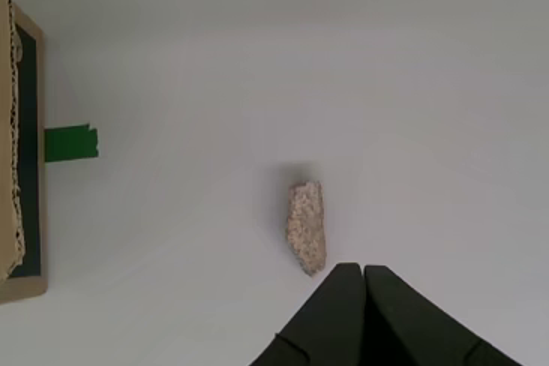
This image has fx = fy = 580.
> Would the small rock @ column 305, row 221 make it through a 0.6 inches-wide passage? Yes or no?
no
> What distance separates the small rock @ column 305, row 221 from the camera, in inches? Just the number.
16.5
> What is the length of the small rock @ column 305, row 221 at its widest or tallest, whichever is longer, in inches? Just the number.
2.6
